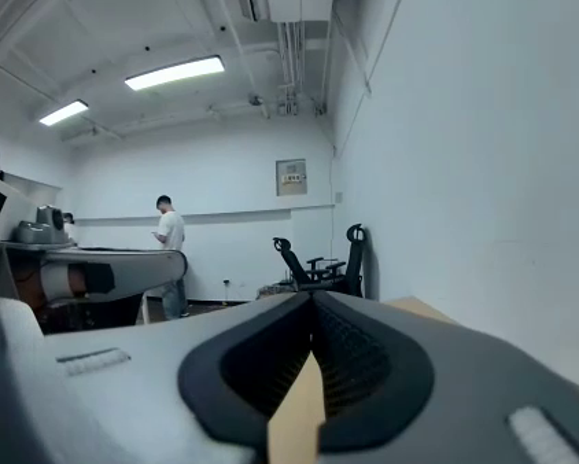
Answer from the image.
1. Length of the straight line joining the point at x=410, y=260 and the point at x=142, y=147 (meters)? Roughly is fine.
4.1
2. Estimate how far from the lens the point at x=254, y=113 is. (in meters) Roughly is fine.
2.9
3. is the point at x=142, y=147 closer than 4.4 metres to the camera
yes
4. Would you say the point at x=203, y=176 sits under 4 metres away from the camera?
yes
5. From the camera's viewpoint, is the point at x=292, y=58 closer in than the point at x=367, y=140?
no
